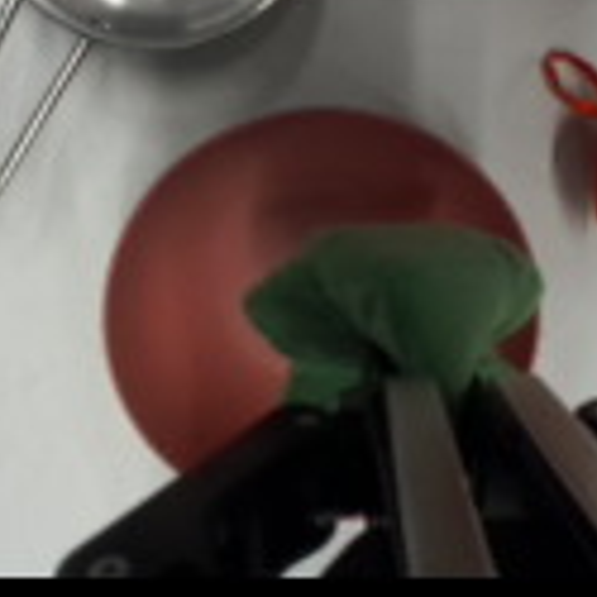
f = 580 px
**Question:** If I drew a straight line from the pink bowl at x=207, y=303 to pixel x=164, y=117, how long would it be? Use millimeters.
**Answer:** I'd say 88 millimeters.

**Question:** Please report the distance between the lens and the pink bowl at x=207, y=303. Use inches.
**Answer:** The camera is 10.7 inches from the pink bowl at x=207, y=303.

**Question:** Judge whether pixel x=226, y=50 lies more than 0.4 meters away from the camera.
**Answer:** no

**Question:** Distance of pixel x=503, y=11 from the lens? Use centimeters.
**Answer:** About 25.4 centimeters.

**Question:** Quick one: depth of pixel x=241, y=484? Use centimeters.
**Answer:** Its depth is about 9.3 centimeters.

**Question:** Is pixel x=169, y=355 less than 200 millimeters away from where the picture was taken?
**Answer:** no

